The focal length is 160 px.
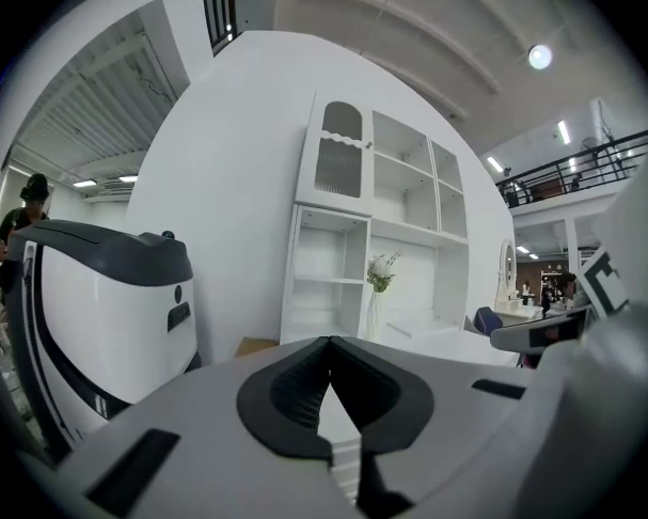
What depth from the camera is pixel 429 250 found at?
38.96 inches

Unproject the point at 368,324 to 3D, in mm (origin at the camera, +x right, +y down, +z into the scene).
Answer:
(181, 262, 613)

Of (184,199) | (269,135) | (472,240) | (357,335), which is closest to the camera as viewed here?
(357,335)

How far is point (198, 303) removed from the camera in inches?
25.76

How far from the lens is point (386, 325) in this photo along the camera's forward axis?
0.837 m

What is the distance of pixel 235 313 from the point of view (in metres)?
0.695

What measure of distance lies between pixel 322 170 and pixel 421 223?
614 mm

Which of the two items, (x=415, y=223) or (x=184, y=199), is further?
(x=415, y=223)

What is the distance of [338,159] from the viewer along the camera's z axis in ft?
1.893

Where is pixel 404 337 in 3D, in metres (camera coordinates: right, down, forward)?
(0.368, 0.363, 0.653)

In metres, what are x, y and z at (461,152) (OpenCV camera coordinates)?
(1.453, -1.149, 1.202)

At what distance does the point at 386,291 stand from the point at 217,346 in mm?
961

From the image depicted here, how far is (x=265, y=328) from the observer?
0.723m

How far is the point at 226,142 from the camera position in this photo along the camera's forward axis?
27.79 inches

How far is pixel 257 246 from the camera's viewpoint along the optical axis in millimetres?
732

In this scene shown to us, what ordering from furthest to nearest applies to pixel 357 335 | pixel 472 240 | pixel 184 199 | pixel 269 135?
1. pixel 472 240
2. pixel 269 135
3. pixel 184 199
4. pixel 357 335

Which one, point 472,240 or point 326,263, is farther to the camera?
point 472,240

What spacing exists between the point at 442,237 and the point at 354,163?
1.893 ft

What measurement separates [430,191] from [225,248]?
1087mm

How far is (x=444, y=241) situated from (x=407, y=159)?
61.6 centimetres

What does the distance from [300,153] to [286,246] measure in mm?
524

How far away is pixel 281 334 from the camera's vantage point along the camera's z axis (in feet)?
1.684
